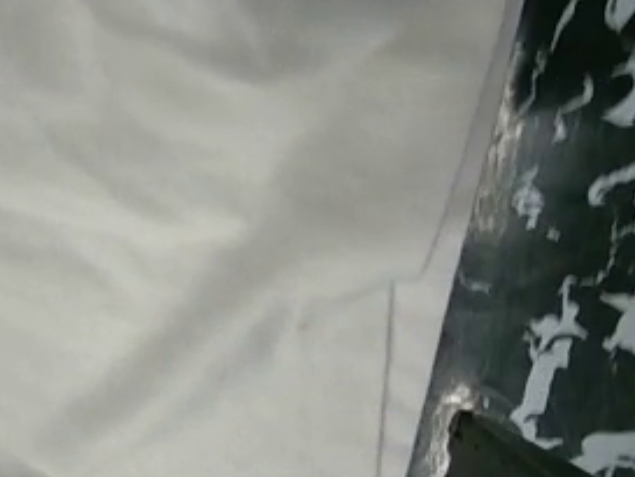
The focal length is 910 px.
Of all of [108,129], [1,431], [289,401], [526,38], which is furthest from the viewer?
[1,431]

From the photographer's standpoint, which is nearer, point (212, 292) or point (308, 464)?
point (212, 292)

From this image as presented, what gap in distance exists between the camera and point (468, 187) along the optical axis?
0.20 meters

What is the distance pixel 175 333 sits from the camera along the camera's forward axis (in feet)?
0.81

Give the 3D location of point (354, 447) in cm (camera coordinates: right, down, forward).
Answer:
(1.0, 5.8, 25.1)

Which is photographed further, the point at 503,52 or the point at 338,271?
the point at 338,271

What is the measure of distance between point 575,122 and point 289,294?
0.258 ft

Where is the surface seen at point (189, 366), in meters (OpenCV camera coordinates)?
(-0.036, 0.036, 0.251)

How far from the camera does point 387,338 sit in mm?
230

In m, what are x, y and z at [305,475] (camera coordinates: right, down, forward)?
(-0.003, 0.069, 0.261)

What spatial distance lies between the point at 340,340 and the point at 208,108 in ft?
0.23

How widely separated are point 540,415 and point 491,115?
82mm

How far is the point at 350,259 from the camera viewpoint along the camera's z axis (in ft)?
0.72

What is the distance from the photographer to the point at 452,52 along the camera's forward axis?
18.8cm

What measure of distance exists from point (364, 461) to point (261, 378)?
0.123 feet

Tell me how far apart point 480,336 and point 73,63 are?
4.54 inches

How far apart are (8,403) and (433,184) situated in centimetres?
15.4

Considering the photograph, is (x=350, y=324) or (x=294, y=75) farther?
(x=350, y=324)

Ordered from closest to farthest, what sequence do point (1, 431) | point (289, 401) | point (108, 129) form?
point (108, 129), point (289, 401), point (1, 431)

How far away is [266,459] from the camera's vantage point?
262 millimetres

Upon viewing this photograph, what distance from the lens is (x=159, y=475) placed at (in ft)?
0.91

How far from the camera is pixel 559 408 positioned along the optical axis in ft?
0.76

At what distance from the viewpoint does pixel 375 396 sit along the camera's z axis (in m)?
0.24
